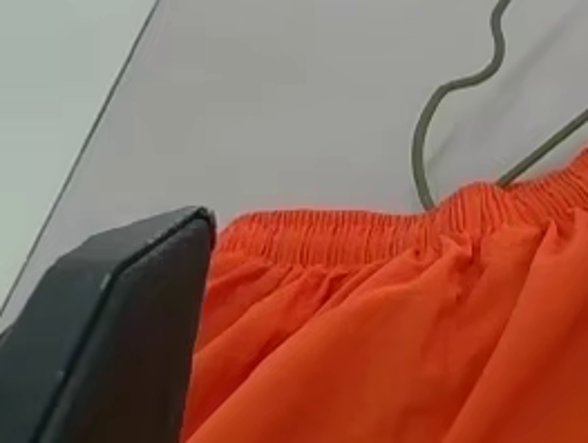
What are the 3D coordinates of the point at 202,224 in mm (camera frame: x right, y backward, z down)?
(-10, -103, 0)

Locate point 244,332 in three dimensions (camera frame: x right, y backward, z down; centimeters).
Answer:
(-1.8, -32.5, 4.0)

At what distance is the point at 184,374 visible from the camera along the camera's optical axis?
0.098 meters

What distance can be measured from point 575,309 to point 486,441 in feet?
0.169

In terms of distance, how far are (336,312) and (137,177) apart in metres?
0.199

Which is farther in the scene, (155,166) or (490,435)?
(155,166)

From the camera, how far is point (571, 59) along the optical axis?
41.1 centimetres

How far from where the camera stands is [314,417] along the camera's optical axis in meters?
0.287

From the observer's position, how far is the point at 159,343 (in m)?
0.088

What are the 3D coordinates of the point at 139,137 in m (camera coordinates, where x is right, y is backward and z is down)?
(-0.084, -0.498, -0.046)

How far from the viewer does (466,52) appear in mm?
444

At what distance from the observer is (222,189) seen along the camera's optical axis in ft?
1.431

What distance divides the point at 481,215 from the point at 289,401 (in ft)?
0.325

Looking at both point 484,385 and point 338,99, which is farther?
point 338,99

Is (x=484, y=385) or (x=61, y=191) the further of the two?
(x=61, y=191)

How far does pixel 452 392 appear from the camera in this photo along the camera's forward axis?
27.4 centimetres

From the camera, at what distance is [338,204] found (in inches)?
15.69

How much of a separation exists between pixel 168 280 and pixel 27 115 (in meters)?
0.498

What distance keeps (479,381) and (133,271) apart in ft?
0.649

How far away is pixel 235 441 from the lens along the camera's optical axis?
28.8cm
